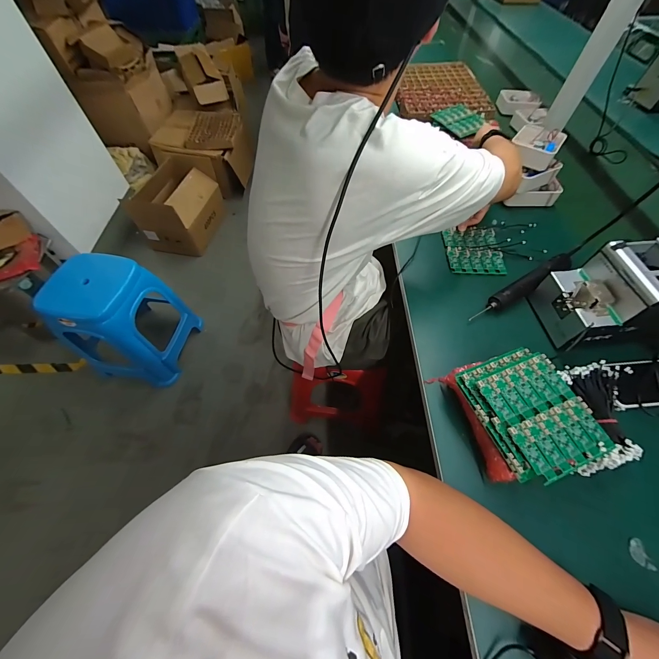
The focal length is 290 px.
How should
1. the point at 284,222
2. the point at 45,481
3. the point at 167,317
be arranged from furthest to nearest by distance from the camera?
the point at 167,317 > the point at 45,481 > the point at 284,222

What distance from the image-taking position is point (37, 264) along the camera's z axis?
3.965 feet

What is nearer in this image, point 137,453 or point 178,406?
point 137,453

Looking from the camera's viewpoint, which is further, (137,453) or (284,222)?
(137,453)

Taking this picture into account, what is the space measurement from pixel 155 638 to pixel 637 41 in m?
2.595

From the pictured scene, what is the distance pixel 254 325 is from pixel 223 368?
24.7 centimetres

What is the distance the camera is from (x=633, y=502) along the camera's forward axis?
15.71 inches

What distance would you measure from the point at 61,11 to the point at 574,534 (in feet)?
9.238

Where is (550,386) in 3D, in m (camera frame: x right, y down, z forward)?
(0.318, 0.082, 0.414)

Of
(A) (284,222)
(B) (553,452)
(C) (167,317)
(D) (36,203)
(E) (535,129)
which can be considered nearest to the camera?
(B) (553,452)

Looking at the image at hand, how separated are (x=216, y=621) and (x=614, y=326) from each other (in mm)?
630

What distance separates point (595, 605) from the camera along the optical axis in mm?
306

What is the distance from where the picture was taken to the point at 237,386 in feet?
4.169

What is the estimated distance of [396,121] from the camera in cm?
36.0

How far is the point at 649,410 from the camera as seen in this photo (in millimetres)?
461

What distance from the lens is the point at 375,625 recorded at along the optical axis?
383mm

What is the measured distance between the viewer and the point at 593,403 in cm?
44.8

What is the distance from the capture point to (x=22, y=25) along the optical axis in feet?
3.813

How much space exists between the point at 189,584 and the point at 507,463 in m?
0.397

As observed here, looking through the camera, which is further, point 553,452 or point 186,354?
point 186,354

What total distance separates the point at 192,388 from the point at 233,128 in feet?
5.579

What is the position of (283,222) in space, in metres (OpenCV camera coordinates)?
(-0.076, -0.176, 0.473)

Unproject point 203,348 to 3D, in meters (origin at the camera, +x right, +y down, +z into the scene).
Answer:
(-0.596, 0.089, 1.356)
